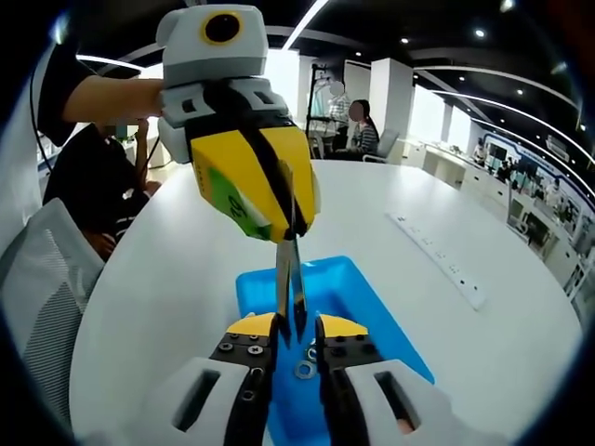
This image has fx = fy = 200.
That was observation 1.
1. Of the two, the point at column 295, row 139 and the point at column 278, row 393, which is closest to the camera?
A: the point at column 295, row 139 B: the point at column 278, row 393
A
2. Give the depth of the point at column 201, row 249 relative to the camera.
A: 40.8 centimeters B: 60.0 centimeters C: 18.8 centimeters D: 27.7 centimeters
D
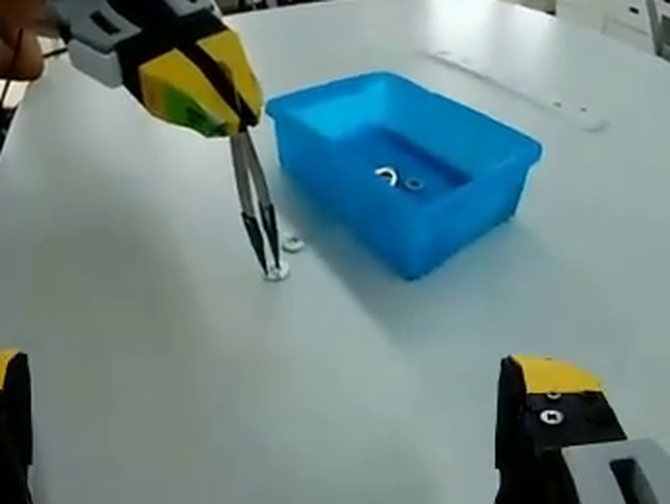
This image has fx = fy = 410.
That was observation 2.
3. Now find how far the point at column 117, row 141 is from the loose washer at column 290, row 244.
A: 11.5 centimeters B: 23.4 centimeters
B
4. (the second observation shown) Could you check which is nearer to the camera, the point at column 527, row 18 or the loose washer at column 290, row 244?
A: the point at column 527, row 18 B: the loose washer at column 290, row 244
B
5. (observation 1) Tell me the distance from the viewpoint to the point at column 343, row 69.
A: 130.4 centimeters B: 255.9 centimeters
A
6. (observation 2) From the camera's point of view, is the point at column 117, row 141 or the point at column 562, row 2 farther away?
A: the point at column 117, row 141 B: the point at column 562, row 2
B
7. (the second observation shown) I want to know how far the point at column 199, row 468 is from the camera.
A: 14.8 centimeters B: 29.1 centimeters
A
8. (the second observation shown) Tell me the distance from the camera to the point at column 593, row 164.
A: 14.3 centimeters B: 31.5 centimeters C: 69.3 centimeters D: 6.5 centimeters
B
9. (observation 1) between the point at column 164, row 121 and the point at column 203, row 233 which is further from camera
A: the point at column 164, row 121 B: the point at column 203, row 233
B
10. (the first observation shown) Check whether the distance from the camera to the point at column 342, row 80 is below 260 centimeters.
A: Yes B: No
A
